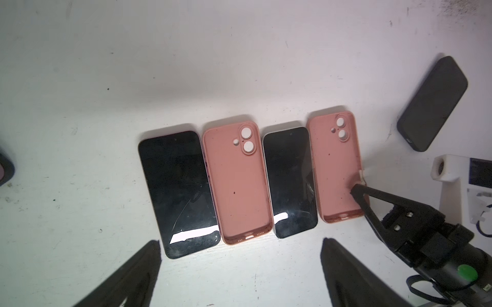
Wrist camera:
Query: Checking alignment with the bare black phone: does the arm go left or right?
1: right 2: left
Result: 2
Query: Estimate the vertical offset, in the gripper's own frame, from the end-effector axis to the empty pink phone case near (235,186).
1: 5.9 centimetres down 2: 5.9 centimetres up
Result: 1
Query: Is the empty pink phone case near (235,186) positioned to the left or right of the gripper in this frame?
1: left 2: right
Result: 1
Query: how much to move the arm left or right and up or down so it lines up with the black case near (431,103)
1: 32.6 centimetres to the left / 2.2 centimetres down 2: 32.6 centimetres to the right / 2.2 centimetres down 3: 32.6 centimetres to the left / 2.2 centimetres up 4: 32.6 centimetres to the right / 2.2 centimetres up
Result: 4
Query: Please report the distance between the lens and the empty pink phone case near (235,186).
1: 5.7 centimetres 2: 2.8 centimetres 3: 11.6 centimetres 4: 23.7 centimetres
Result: 4
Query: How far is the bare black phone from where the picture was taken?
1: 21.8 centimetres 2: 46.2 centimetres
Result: 1
